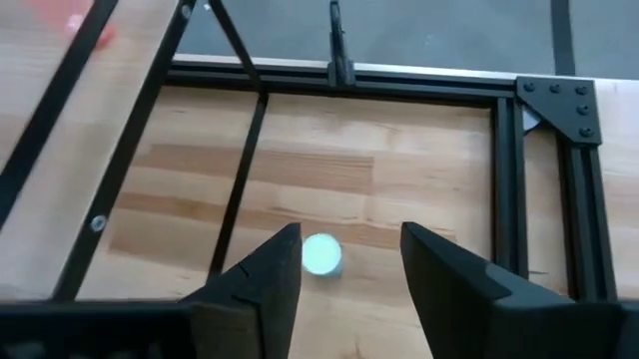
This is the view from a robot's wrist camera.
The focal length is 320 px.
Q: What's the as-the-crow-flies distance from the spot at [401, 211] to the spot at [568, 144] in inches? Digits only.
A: 5.8
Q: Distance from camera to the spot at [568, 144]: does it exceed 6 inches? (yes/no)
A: yes
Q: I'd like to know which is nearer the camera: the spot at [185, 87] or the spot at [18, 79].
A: spot at [18, 79]
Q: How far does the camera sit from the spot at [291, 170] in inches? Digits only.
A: 12.0
